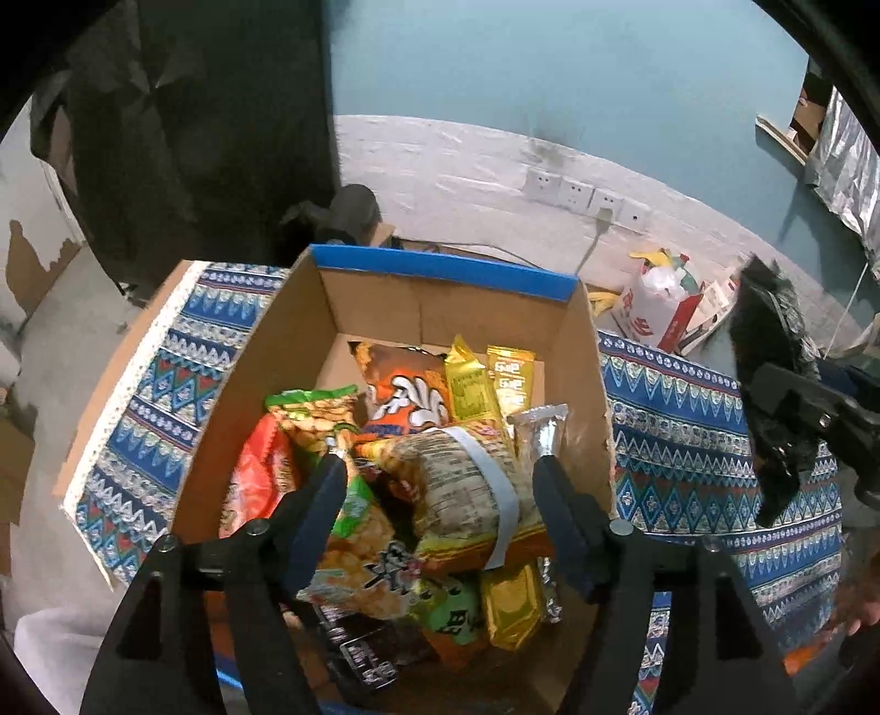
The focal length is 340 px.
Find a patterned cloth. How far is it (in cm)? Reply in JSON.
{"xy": [686, 480], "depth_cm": 27.3}
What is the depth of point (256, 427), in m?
0.194
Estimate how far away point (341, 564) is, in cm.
12.1
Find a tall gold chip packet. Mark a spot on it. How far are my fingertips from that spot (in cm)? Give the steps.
Where the fingertips would meet: pixel (436, 458), depth ≈ 13.1 cm
Tall gold chip packet: pixel (472, 393), depth ≈ 23.2 cm
Ahead = object depth - fingertip depth = 23.2 - 13.1 = 10.1 cm
Right of the fingertips ≈ 2.4 cm
Down from the fingertips ≈ -1.9 cm
Distance = sqrt(ahead^2 + right^2 + down^2) = sqrt(10.1^2 + 2.4^2 + (-1.9)^2) = 10.6 cm
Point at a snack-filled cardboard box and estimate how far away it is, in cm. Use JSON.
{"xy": [340, 293], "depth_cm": 29.6}
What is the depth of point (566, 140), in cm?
59.8
